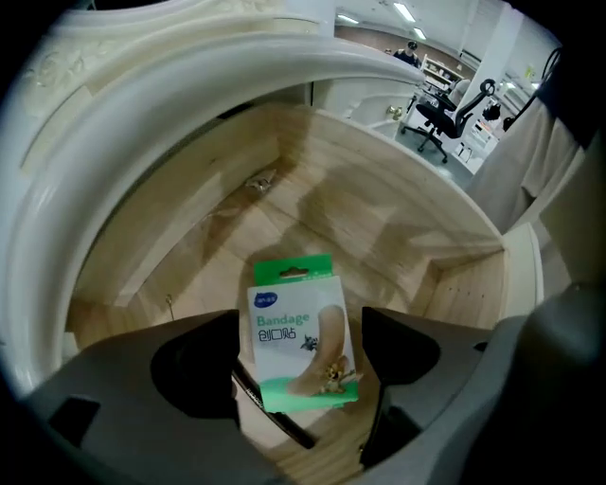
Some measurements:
What's the distance to point <174, 280> from the camera position? Answer: About 14.8 centimeters from the camera.
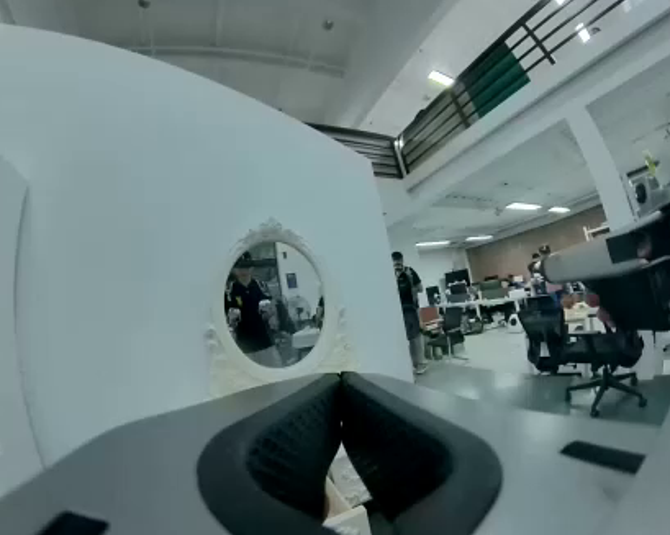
What's the distance to point <259, 48> from the camera position? Answer: About 366.6 centimeters from the camera.
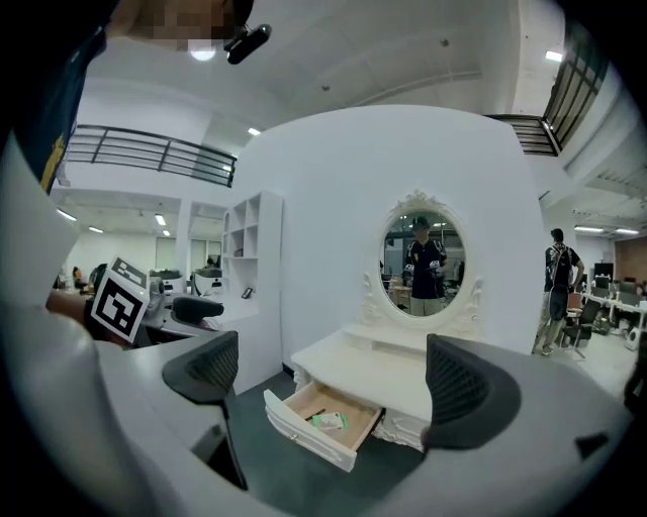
What's the distance to point <343, 310> from the camera position? Answer: About 107.9 centimeters from the camera.
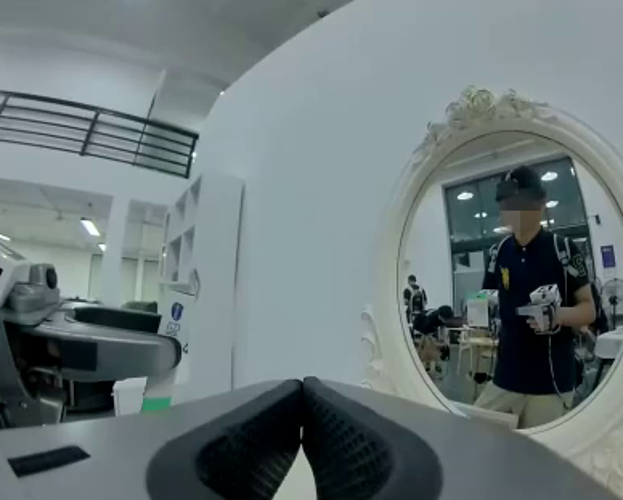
What's the distance to point <126, 184> from the camera position? Answer: About 284.1 centimeters from the camera.
